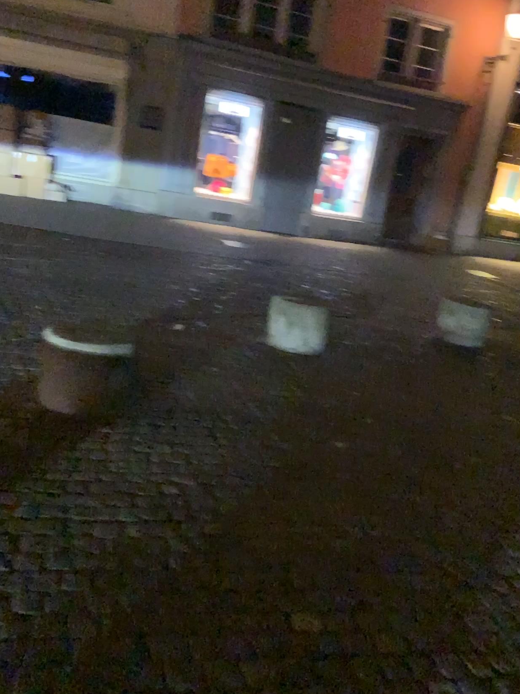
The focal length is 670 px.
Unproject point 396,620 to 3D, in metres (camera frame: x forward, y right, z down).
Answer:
(2.16, 0.44, 0.88)

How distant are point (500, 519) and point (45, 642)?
2.03 meters

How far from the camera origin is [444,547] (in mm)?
2674

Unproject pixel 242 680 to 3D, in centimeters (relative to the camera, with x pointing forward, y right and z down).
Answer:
(181, -5, 90)

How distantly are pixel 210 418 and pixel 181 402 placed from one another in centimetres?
25

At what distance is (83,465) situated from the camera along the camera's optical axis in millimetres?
2897

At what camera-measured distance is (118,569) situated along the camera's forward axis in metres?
2.21

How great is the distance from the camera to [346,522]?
2.75 m

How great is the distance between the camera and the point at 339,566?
2427mm

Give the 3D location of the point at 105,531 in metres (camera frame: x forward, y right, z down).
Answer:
(2.42, -0.55, 0.66)

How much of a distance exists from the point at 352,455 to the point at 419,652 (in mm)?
1480

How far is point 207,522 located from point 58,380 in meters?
1.24

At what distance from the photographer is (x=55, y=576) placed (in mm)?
2134

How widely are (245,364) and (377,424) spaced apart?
1.13 meters

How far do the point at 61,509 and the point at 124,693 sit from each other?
3.05 ft

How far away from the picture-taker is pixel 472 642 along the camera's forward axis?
2095mm

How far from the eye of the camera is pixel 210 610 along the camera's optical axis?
6.82 ft

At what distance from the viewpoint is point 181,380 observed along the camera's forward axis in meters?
4.17
